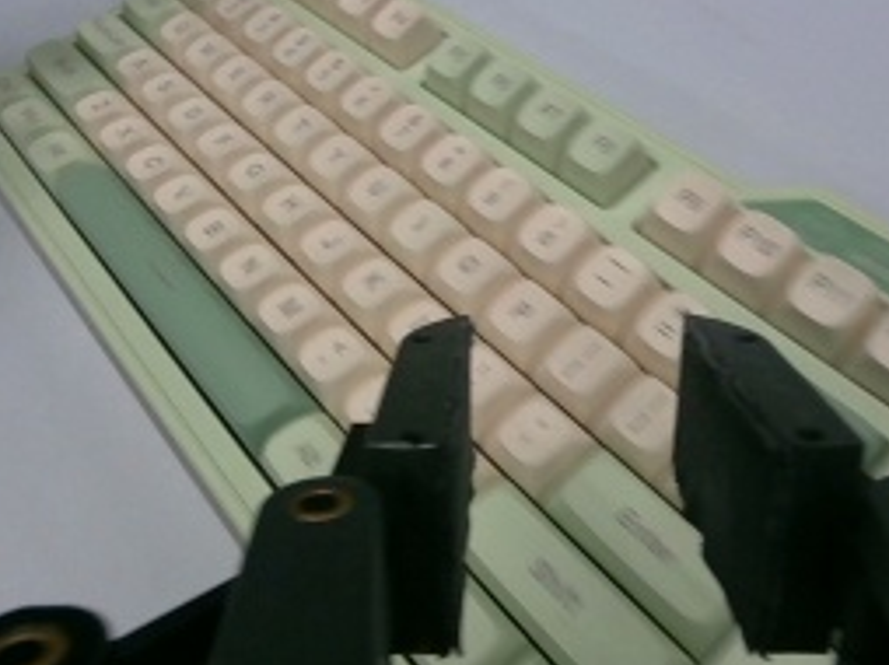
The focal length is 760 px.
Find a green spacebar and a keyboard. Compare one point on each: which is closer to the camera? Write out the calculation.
Green spacebar: at (250, 390), depth ≈ 17.4 cm
Keyboard: at (295, 169), depth ≈ 21.8 cm
Comparison: 17.4 < 21.8
Closer: green spacebar
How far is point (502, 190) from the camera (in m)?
0.191
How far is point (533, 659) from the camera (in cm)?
13.6
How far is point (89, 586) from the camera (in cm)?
18.0
